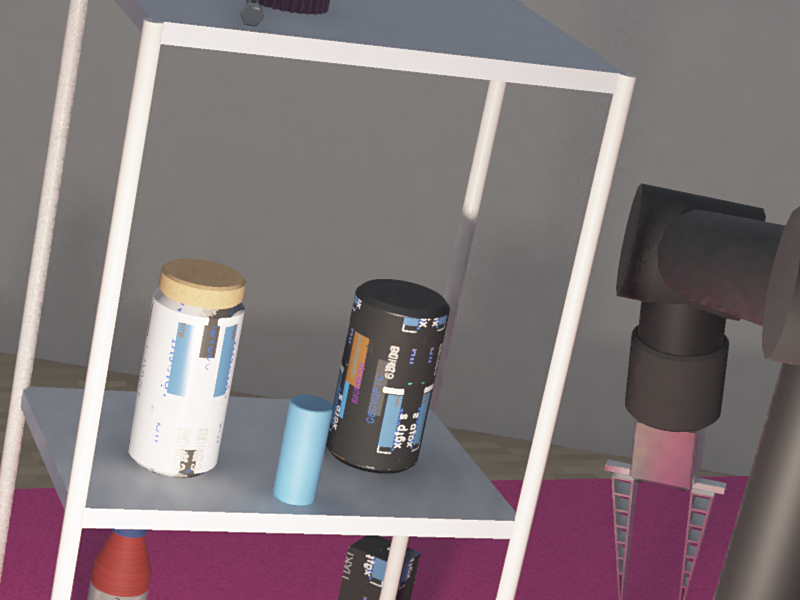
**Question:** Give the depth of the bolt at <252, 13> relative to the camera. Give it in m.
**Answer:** 1.33

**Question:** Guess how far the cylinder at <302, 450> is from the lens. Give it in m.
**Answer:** 1.45

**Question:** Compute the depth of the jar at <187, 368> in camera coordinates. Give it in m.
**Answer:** 1.44

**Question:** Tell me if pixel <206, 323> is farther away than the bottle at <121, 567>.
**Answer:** no

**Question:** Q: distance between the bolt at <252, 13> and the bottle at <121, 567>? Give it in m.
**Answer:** 0.62

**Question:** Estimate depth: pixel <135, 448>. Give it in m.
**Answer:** 1.47

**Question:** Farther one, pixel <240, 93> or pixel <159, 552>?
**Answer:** pixel <240, 93>

